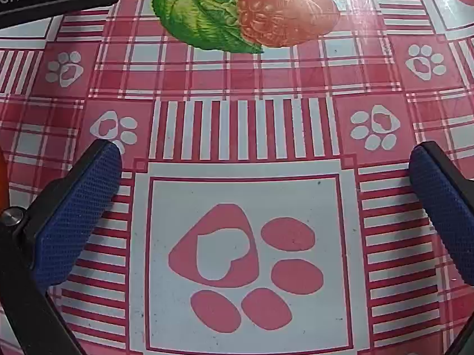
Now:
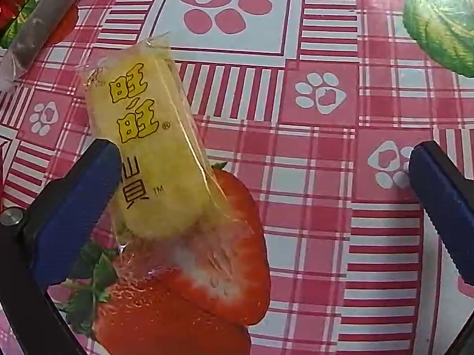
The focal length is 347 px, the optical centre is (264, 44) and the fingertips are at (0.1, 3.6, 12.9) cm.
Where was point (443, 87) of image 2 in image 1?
[174, 60]
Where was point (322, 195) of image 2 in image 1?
[51, 157]
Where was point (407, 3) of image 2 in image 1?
out of view
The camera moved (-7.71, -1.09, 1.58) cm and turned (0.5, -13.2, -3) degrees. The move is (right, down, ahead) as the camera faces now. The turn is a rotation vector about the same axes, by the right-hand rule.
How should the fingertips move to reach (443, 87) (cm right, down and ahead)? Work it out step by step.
Match in image 1: (174, 60)
Lens distortion: too large to triangulate
Estimated depth ≈ 12.7 cm
Right of the camera ≈ 7.3 cm
Down from the camera ≈ 1.8 cm
From the fingertips = (right, down, depth) − fingertips = (7.3, 1.8, 12.7) − (0.1, 3.6, 12.9) = (7.2, -1.8, -0.2) cm
Between the fingers? no
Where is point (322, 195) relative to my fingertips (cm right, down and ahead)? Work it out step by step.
Match in image 1: (51, 157)
Lens distortion: too large to triangulate
Estimated depth ≈ 11.0 cm
Right of the camera ≈ 2.0 cm
Down from the camera ≈ 5.2 cm
From the fingertips = (right, down, depth) − fingertips = (2.0, 5.2, 11.0) − (0.1, 3.6, 12.9) = (1.9, 1.6, -1.9) cm
Between the fingers? yes
